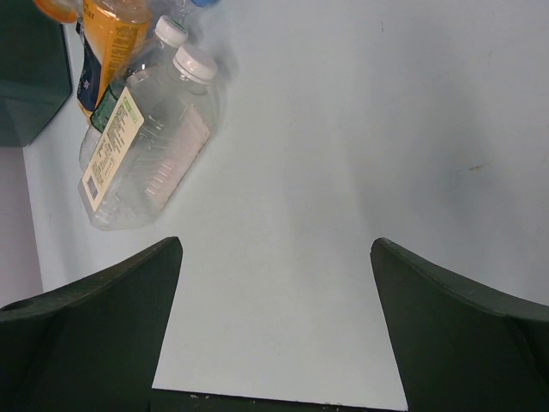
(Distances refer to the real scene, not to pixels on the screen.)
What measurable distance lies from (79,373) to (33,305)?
0.063 feet

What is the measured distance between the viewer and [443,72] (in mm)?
230

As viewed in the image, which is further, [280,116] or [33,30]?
[33,30]

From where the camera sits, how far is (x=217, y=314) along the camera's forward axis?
14.90 inches

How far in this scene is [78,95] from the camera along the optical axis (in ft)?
1.405

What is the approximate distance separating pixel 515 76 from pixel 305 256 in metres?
0.200

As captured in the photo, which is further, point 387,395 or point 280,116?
point 280,116

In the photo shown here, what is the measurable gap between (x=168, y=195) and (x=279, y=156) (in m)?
0.168

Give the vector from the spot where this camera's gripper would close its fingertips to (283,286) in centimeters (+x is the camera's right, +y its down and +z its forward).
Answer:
(0.6, 5.8, 17.1)

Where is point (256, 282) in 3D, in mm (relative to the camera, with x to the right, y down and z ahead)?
(-22, 76, 341)

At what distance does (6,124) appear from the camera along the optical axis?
1.971 ft

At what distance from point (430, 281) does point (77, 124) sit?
0.644 m

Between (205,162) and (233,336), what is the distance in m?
0.194

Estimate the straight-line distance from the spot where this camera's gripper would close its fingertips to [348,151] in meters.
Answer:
0.152

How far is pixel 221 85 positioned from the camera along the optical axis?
1.182 ft

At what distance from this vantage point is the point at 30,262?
73.6 centimetres

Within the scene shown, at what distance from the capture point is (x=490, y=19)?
0.696 feet

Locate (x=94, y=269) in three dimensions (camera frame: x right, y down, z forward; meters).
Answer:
(-0.309, 0.104, 0.561)

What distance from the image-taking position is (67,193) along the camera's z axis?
2.015ft

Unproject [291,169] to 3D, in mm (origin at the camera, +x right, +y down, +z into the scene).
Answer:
(12, -35, 310)

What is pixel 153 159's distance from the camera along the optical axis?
0.346 meters

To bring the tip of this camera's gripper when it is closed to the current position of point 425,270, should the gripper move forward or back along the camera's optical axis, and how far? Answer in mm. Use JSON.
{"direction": "back", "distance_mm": 47}

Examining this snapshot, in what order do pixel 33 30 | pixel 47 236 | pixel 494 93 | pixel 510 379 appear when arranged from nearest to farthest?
pixel 510 379
pixel 494 93
pixel 33 30
pixel 47 236

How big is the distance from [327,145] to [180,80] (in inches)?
6.00

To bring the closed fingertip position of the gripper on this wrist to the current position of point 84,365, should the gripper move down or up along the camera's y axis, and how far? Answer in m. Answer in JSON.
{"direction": "down", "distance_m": 0.020}

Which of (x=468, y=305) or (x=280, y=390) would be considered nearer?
(x=468, y=305)

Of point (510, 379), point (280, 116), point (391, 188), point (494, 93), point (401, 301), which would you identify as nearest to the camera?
point (510, 379)
